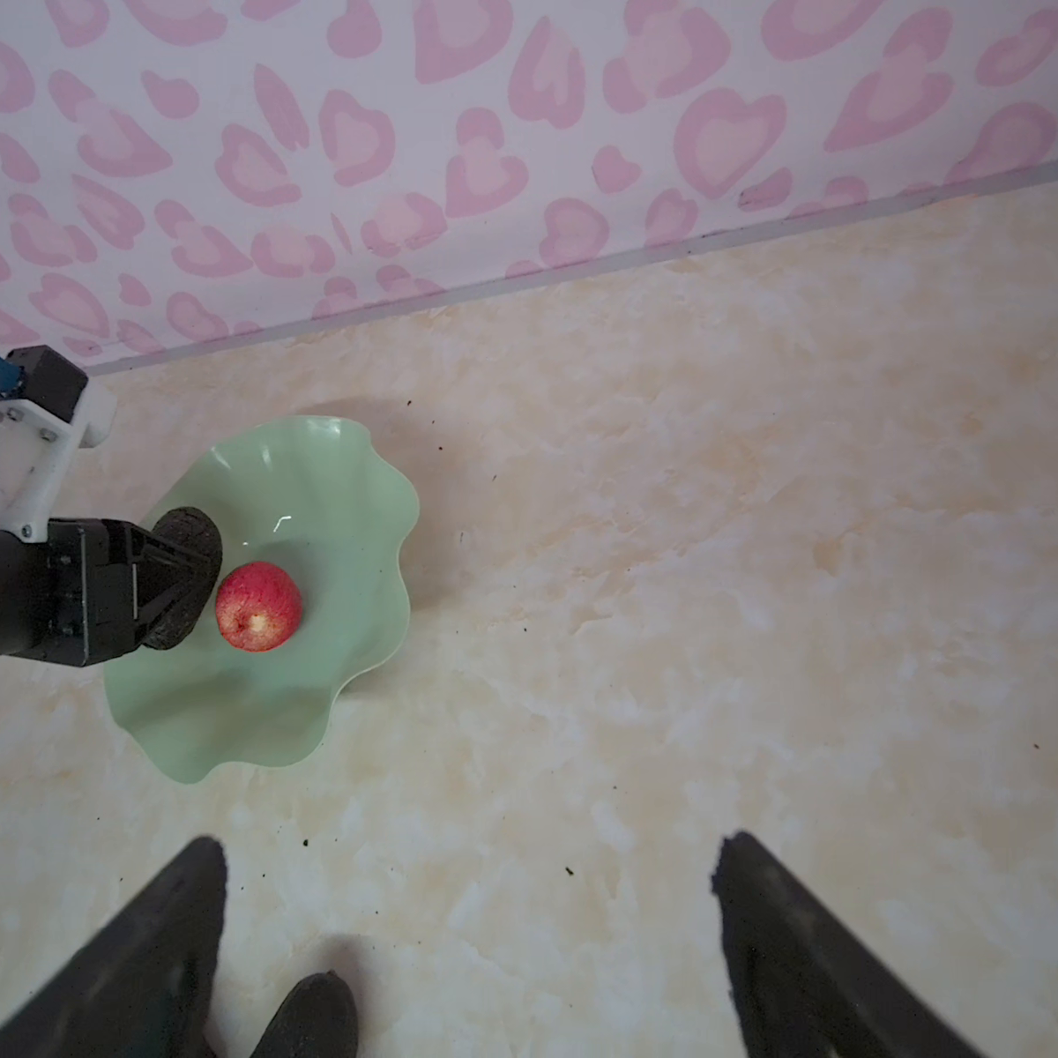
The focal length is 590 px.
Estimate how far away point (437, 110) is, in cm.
41.9
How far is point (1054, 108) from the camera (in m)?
0.39
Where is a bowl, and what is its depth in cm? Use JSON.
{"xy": [308, 501], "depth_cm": 43.5}
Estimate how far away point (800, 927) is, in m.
0.07
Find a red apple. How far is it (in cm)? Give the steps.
Location: (261, 604)
Edge pixels: (258, 562), (258, 651)
Span in the image = 651 - 562 = 89 px
True span ≈ 5.4 cm
Depth = focal length * true span / span in the image = 590 * 5.4 / 89 = 35.8 cm
